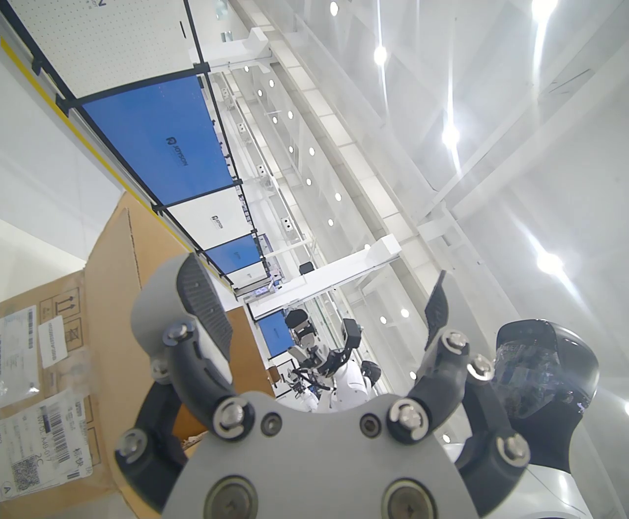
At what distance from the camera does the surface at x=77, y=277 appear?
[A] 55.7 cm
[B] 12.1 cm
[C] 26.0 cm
C
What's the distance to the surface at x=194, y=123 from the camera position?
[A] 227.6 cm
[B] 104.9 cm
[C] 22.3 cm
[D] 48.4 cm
A
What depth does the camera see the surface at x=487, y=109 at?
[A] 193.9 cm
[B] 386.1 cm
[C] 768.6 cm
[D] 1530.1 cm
B
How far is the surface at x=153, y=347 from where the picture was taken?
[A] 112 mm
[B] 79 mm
B
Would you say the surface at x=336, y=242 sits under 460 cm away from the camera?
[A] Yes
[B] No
B
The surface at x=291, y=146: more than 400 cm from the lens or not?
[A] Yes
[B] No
A
